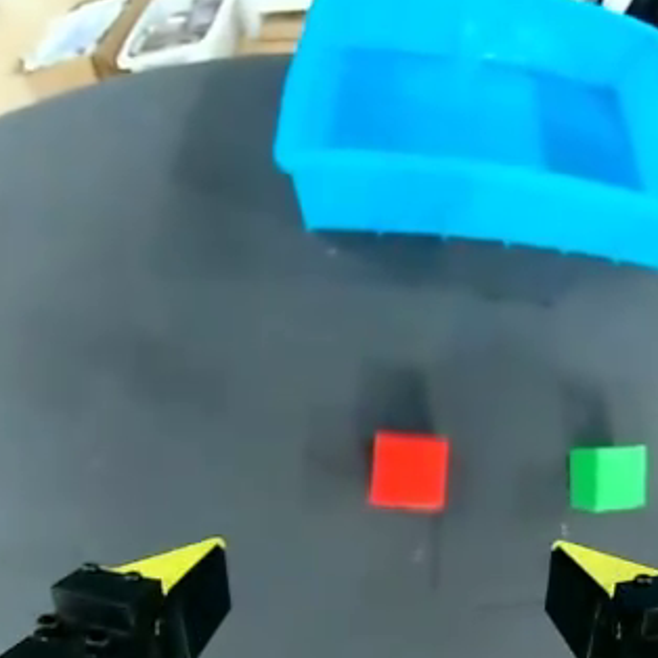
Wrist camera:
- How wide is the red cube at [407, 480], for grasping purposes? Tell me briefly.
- Width-wise, the red cube at [407, 480] comes in at 3.1 cm.
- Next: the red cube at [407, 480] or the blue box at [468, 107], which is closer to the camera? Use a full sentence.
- Between the red cube at [407, 480] and the blue box at [468, 107], the one more in the foreground is the red cube.
